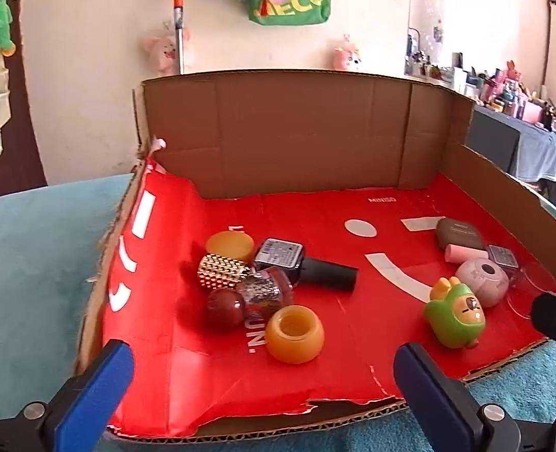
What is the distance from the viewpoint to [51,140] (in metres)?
1.113

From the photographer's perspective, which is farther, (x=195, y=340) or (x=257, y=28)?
(x=257, y=28)

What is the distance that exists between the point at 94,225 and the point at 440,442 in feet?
1.116

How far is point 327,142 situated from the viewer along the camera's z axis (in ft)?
1.075

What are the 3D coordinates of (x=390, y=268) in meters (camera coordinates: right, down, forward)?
(0.093, 0.034, 0.248)

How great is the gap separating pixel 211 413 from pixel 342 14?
1.473m

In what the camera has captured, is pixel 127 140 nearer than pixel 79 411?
No

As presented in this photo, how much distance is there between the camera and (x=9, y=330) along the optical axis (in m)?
0.171

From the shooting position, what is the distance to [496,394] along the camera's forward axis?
14.9cm

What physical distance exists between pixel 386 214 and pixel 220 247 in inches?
7.39

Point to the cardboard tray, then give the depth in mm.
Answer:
(460,173), 338 mm

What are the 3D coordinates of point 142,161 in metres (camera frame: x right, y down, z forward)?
(-0.118, -0.058, 0.256)

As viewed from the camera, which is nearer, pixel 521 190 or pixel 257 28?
pixel 521 190

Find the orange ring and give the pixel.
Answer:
[293,334]

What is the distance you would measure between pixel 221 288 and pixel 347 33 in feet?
4.574

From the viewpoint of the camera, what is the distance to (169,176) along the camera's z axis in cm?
29.8

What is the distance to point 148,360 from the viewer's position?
0.146 metres

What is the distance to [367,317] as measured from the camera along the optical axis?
20.4 cm

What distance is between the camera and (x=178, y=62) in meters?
1.025
